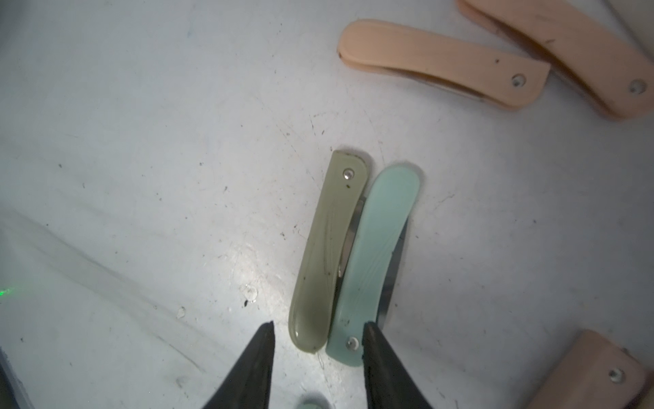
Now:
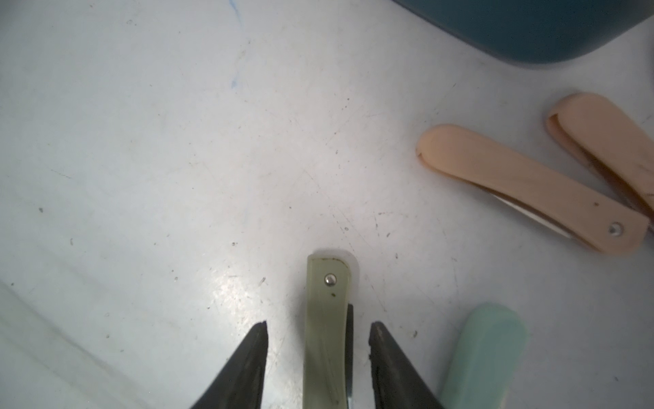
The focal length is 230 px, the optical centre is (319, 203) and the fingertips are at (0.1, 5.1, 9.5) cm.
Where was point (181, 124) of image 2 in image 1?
[152, 77]
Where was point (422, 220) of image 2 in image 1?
[350, 113]
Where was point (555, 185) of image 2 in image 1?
[459, 53]
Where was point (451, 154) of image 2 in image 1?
[365, 47]
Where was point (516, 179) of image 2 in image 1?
[424, 56]
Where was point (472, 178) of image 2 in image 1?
[386, 63]
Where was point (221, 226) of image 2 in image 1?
[190, 152]
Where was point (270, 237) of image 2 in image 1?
[228, 153]
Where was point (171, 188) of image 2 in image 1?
[150, 129]
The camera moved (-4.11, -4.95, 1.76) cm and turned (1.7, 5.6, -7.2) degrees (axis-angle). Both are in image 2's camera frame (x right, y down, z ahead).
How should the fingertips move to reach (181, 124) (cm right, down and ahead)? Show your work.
Match in image 1: (152, 77)
Lens distortion: small
Corrected for the turn = (152, 77) rotated by (-1.7, -5.6, 7.2) degrees = (137, 54)
Disparity in y = 54 - 124 = -70 px
Pixels from centre = 54 - 203 = -149 px
Depth = (focal length * move down - pixels from centre * move ahead) / disparity = (230 * (-4.95) - (-149) * 1.76) / (-70) = (-1138.5 - (-262.24)) / (-70) = -876.26 / (-70) = 12.5 cm
Right of the camera: about -7.5 cm
Down from the camera: about -4.0 cm
Offset = (right, down, depth) - fingertips = (-7.5, -4.0, 12.5) - (0.1, 5.1, 9.5) = (-7.6, -9.1, 3.0) cm
Is that point where the fingertips would close? no
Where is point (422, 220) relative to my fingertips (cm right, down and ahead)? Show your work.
Match in image 1: (350, 113)
Lens distortion: small, but non-square pixels can throw off triangulation
Depth: about 11.6 cm
Right of the camera = (x - centre x) * depth / focal length = (422 - 319) * 11.6 / 230 = 5.2 cm
Down from the camera = (y - centre y) * depth / focal length = (220 - 203) * 11.6 / 230 = 0.9 cm
Offset = (right, down, depth) - fingertips = (5.2, 0.9, 11.6) - (0.1, 5.1, 9.5) = (5.1, -4.2, 2.1) cm
Is that point where the fingertips would close? no
